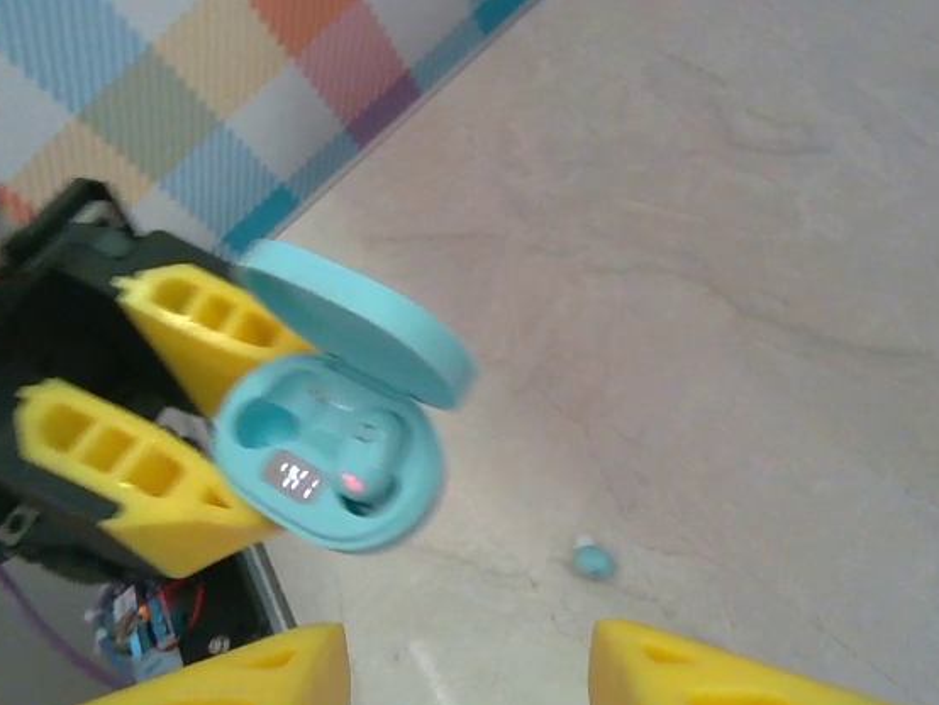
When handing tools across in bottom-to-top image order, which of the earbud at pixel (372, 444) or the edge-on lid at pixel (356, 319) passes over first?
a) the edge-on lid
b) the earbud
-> b)
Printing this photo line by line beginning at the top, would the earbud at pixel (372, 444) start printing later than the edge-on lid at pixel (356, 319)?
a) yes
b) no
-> a)
